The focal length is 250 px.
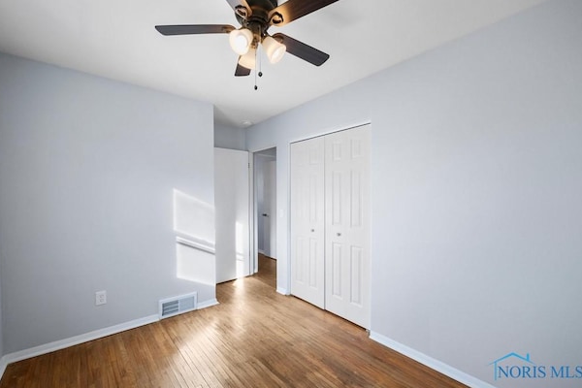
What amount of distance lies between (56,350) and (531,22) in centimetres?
431

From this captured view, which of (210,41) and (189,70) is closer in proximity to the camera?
(210,41)

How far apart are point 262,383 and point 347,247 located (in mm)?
1458

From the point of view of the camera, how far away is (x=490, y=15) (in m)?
1.62

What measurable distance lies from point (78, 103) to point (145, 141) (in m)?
0.61

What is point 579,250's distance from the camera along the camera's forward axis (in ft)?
4.71

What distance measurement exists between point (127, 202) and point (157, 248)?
59 cm

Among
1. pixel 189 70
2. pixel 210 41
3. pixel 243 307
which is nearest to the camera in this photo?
pixel 210 41

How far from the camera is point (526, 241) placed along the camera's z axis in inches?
63.0

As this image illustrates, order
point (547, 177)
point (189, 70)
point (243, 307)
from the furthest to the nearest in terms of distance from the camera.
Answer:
1. point (243, 307)
2. point (189, 70)
3. point (547, 177)

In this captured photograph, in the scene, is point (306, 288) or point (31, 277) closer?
point (31, 277)

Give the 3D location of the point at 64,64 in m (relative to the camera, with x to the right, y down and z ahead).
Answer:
(-1.99, -1.14, 2.13)

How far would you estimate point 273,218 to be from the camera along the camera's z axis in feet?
16.9

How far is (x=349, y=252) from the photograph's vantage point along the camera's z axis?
2698mm

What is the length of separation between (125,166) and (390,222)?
2.65 meters

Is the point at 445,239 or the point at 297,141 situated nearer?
the point at 445,239

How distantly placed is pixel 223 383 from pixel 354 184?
2040 millimetres

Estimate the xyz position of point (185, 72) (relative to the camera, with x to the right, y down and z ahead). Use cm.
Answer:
(-99, -114, 229)

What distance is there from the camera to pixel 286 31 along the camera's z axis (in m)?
1.74

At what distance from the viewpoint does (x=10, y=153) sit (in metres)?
1.97

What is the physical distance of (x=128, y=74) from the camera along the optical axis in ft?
7.60

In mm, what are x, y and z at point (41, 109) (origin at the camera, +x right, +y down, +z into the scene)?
(-2155, -732, 2091)

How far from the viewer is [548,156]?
1524 millimetres
